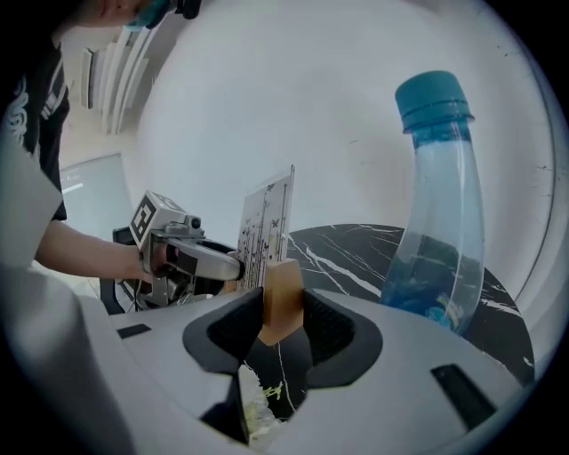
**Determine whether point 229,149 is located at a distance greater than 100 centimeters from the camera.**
No.

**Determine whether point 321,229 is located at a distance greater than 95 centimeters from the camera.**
No.

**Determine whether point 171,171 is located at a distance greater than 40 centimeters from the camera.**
Yes.

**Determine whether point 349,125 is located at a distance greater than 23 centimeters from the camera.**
Yes.

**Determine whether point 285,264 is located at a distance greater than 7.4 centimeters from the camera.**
Yes.

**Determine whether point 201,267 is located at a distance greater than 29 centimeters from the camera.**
No.

